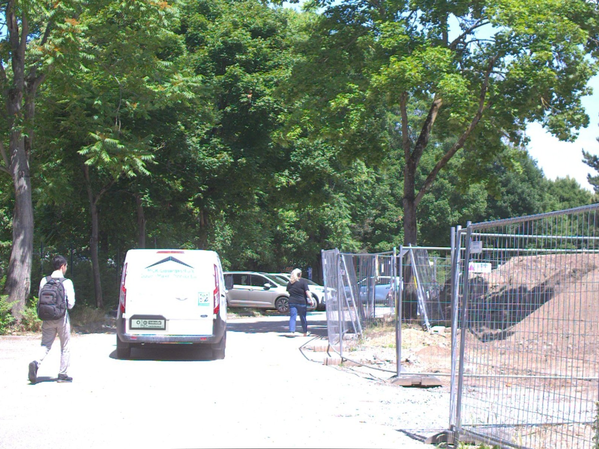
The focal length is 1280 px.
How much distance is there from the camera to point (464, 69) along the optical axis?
1125 inches

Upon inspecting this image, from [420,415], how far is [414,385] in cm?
374

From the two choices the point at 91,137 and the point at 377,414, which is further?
the point at 91,137

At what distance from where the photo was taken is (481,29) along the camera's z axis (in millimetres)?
30595

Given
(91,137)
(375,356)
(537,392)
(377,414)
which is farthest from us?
(91,137)

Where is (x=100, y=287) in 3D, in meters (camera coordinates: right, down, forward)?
(-5.72, 1.79, 36.77)

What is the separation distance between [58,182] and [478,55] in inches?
454

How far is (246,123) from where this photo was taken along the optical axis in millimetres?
40489

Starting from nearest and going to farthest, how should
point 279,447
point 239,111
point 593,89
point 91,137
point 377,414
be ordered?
point 279,447 → point 377,414 → point 593,89 → point 91,137 → point 239,111

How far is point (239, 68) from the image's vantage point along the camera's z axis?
39582mm

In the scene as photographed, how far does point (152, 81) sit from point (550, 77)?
9869 mm

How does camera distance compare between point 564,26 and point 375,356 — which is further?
point 564,26

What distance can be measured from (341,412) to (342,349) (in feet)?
35.2

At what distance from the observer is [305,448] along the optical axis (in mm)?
11615

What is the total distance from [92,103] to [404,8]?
766cm

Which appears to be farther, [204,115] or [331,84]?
[204,115]

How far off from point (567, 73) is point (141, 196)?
17.3m

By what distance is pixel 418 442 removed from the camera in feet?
40.7

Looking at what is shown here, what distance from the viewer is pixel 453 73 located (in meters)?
28.0

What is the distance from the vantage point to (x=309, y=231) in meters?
59.8

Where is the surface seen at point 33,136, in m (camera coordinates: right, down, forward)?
(-5.98, -1.97, 28.72)

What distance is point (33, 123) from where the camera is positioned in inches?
1130

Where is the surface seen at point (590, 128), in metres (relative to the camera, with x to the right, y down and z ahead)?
(6.71, -2.21, 29.69)
